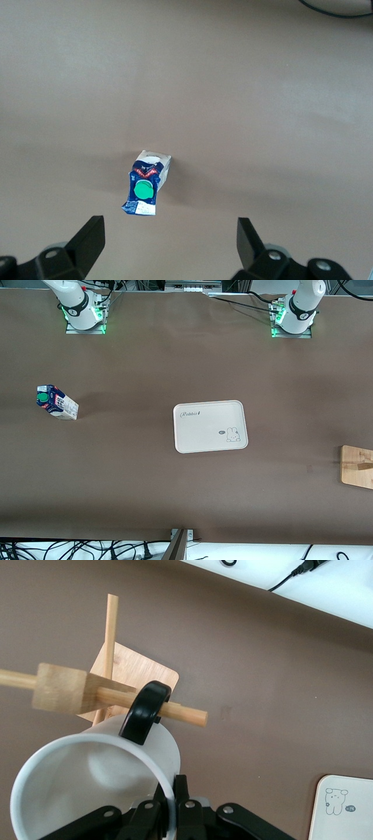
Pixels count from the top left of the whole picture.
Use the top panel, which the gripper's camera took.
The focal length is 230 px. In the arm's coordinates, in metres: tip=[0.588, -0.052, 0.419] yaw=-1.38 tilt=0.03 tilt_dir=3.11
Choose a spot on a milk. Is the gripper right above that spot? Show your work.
Milk: pixel (145, 185)
Spot straight below the gripper: (182, 140)
Gap right in the picture ≈ -0.063 m
Gap up in the picture ≈ -0.051 m
Picture right, in the arm's axes = (cos(yaw), sin(yaw)) = (cos(-1.38), sin(-1.38)) = (0.190, -0.982)
Picture up, in the arm's axes = (-sin(yaw), cos(yaw)) = (0.982, 0.190)
Move = gap right × picture right + gap up × picture up = -0.063 × (0.190, -0.982) + (-0.051) × (0.982, 0.190) = (-0.062, 0.052) m
New position = tip + move = (0.588, -0.052) + (-0.062, 0.052) = (0.526, 0.000) m
Length of the move = √((-0.062)² + 0.052²) = 0.081 m
Lined up (within 0.02 m)? 0.081 ≥ 0.02, so no
